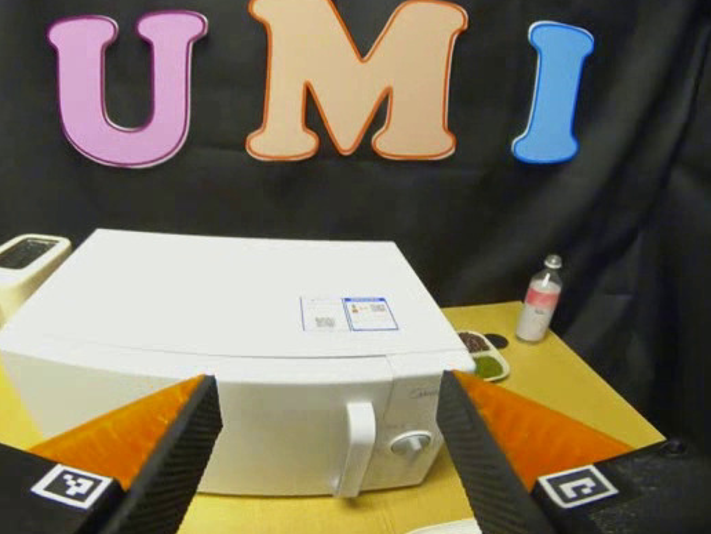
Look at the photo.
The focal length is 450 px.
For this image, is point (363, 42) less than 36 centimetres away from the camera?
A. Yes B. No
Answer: B
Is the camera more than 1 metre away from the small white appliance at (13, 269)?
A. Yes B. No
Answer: B
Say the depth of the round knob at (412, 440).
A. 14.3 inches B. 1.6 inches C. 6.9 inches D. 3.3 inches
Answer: A
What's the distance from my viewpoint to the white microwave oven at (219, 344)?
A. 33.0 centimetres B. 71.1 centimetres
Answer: A
